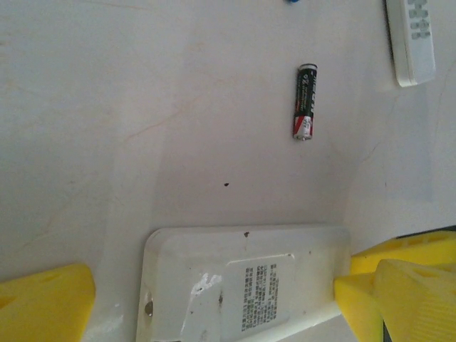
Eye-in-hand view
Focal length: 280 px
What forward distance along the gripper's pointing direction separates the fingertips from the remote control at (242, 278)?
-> 0.6 inches
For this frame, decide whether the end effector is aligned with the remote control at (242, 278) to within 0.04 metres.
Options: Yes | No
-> Yes
